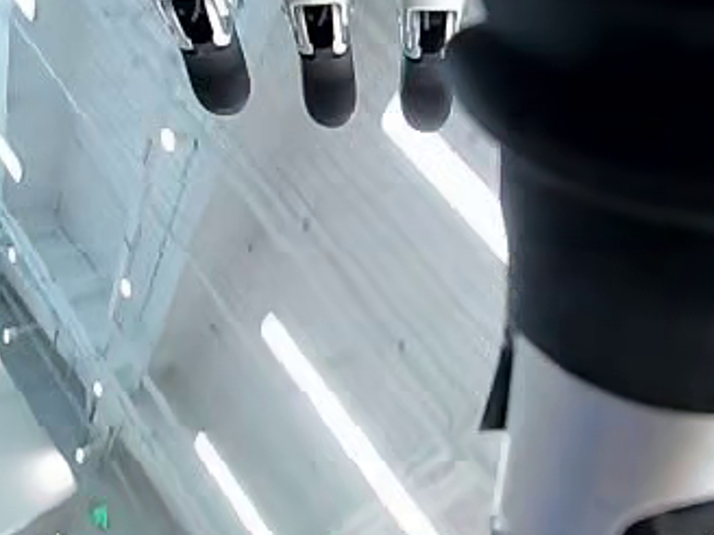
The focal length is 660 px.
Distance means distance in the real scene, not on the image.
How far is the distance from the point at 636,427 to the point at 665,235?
0.020m

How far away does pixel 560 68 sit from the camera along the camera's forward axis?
1.96 inches

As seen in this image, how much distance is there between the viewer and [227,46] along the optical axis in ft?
0.514

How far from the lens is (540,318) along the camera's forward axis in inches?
2.44

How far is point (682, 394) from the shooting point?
59 mm

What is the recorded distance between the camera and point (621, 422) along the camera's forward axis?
0.062 m

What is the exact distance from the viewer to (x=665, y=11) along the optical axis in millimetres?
43

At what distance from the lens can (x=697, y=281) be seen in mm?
54

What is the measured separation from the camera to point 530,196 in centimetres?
5.8

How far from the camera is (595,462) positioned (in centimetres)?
6.5

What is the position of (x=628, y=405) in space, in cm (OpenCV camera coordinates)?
(2.5, 1.3, 6.1)

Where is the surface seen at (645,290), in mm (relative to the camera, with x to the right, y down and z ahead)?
(25, 2, 55)

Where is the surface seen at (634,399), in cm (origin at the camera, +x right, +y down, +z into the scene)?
(2.6, 1.2, 6.0)
